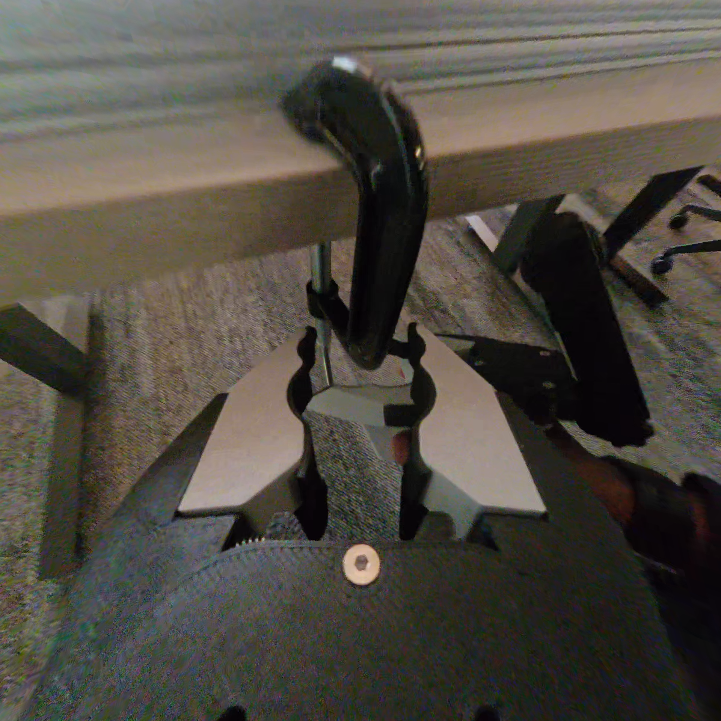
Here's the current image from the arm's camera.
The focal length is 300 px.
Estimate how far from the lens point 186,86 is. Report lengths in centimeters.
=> It's roughly 11.0 centimeters from the lens.
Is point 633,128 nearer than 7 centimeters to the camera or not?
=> no
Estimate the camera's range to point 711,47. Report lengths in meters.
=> 0.193 meters from the camera.
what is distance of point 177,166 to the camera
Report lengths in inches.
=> About 4.0 inches from the camera.
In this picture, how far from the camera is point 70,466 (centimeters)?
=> Somewhere near 66.1 centimeters.
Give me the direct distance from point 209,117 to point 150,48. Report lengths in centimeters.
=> About 2.3 centimeters, straight-line.
